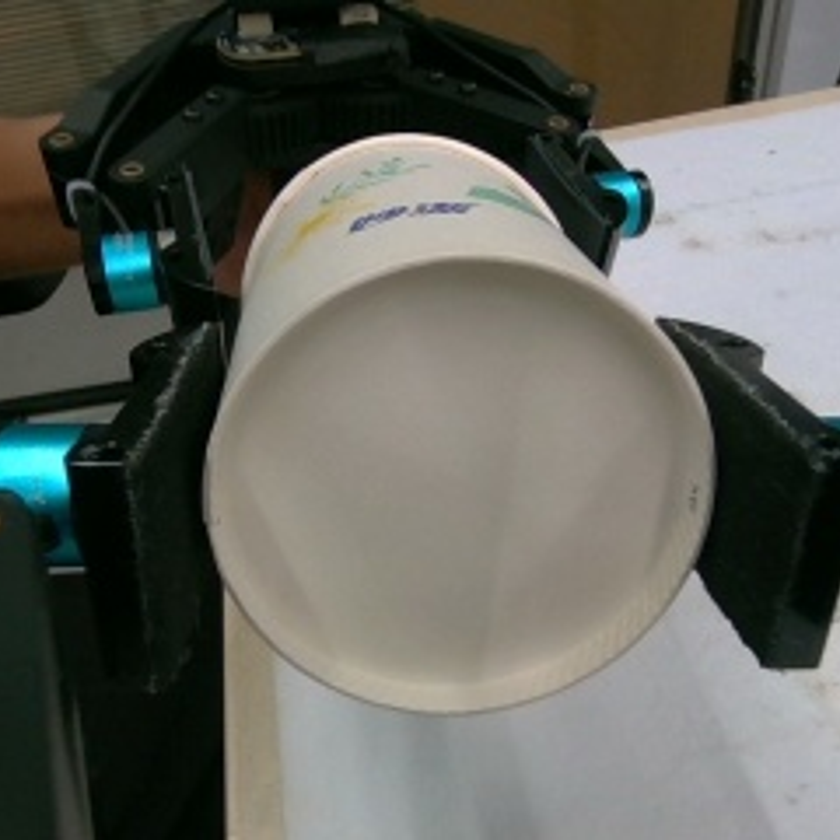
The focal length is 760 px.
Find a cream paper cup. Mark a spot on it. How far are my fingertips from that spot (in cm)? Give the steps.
Where the fingertips would meet: at (437, 463), depth ≈ 11.2 cm
Cream paper cup: at (456, 488), depth ≈ 7.9 cm
Forward = object depth - fingertip depth = 7.9 - 11.2 = -3.3 cm
Right of the fingertips ≈ -0.1 cm
Down from the fingertips ≈ 0.1 cm
Total distance = sqrt(forward^2 + right^2 + down^2) = sqrt((-3.3)^2 + (-0.1)^2 + 0.1^2) = 3.3 cm
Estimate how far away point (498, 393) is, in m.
0.075
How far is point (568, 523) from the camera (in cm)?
8.1
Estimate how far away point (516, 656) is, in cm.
8.8
